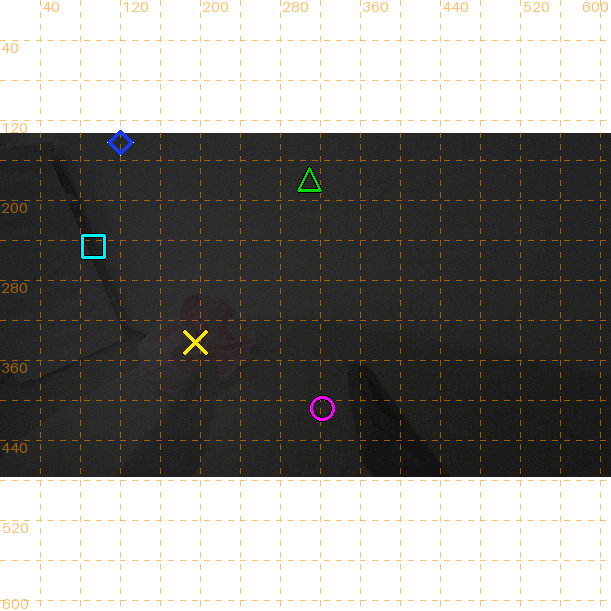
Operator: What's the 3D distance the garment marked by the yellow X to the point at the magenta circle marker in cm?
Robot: 17.6 centimetres.
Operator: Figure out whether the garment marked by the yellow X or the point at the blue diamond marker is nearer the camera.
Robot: The garment marked by the yellow X.
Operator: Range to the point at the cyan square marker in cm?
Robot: 158.8 centimetres.
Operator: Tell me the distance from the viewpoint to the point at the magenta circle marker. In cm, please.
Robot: 33.1 centimetres.
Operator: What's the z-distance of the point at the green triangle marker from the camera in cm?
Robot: 65.1 centimetres.
